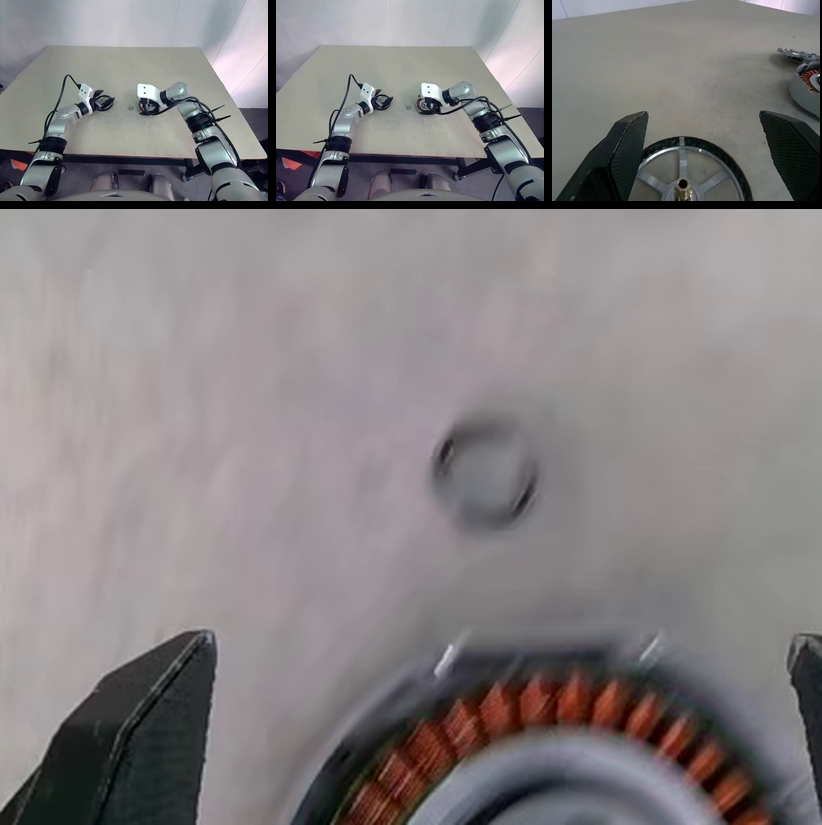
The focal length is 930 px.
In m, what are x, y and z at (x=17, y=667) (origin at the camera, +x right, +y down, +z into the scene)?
(-0.060, 0.023, 0.141)

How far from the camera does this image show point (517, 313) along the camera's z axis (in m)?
0.185

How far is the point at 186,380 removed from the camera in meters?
0.164

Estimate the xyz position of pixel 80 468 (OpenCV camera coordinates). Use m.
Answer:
(-0.055, -0.008, 0.154)

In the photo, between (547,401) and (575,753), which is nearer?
(575,753)

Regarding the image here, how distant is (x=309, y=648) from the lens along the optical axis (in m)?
0.150

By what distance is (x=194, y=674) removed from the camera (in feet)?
0.318

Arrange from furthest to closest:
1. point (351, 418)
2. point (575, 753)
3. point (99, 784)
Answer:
point (351, 418) → point (575, 753) → point (99, 784)

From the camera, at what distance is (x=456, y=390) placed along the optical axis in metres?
0.177

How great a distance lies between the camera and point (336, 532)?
16.1 cm

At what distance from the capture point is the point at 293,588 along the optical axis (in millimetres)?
155

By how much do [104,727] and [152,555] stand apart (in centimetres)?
7.7

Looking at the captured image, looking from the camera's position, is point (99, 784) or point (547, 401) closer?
point (99, 784)

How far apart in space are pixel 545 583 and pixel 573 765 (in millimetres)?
38

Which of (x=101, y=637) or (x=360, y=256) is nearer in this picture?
(x=101, y=637)

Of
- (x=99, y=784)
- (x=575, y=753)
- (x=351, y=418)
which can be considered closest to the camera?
(x=99, y=784)

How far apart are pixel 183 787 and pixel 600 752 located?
0.224 ft

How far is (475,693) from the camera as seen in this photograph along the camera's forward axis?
5.73 inches

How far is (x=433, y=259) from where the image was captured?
18.4 centimetres

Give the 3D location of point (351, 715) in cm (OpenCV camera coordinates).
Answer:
(-1.0, 3.2, 15.0)

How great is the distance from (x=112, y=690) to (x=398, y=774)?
60 millimetres

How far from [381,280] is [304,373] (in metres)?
0.026

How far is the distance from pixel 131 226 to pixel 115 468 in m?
0.046
